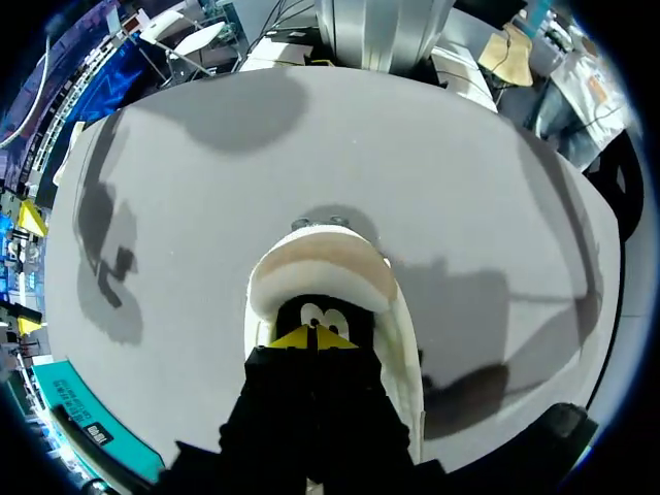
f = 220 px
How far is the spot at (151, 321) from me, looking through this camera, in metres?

0.177

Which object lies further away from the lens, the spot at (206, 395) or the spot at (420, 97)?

spot at (420, 97)

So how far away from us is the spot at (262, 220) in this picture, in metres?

0.183

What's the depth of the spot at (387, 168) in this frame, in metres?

0.182

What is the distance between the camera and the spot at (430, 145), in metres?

0.183

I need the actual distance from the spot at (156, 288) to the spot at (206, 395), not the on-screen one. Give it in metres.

0.125

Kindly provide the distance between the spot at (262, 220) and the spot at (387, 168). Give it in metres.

0.120

